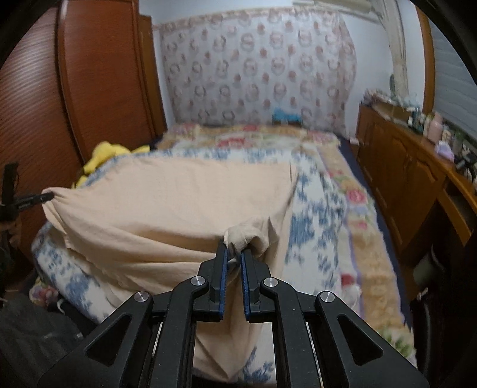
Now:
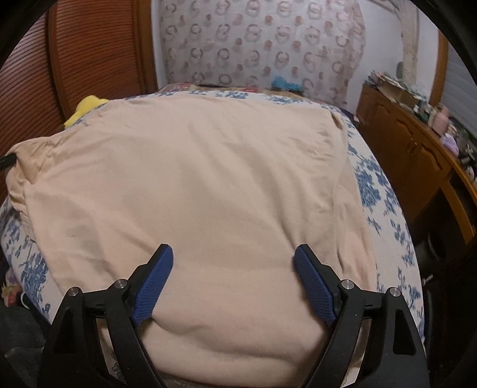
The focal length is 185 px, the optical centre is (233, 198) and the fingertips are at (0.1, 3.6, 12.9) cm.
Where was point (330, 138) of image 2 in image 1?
[279, 194]
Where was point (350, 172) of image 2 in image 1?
[289, 219]
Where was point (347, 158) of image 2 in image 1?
[290, 208]
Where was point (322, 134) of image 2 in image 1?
[275, 190]
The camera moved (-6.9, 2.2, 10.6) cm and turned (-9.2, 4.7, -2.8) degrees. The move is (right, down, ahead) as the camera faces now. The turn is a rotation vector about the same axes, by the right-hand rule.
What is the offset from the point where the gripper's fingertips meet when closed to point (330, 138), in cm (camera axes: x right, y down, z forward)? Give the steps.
Match in image 1: (279, 194)
Lens distortion: too large to triangulate
Depth by eye ≈ 19.4 cm
Right of the camera ≈ 11.9 cm
Down from the camera ≈ -7.2 cm
From the fingertips = (right, down, depth) - fingertips = (11.9, -7.2, 19.4) - (0.1, 3.6, 12.9) = (11.8, -10.8, 6.5) cm
Between the fingers? no
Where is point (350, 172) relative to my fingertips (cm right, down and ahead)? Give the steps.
Match in image 1: (289, 219)
Lens distortion: too large to triangulate
Depth by eye ≈ 15.2 cm
Right of the camera ≈ 11.5 cm
Down from the camera ≈ -2.5 cm
From the fingertips = (right, down, depth) - fingertips = (11.5, -2.5, 15.2) - (0.1, 3.6, 12.9) = (11.4, -6.1, 2.3) cm
Between the fingers? no
